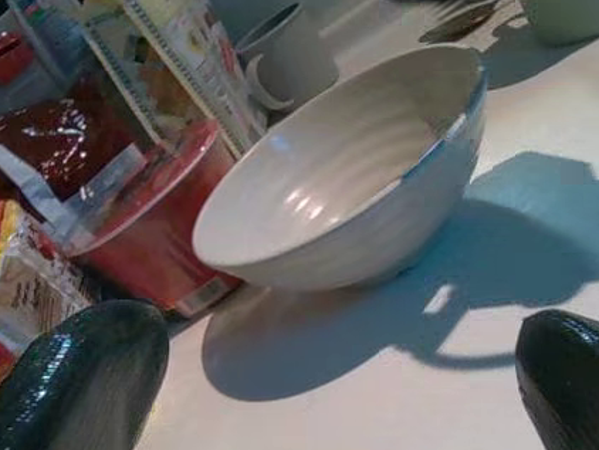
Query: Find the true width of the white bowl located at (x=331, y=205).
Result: 13 centimetres
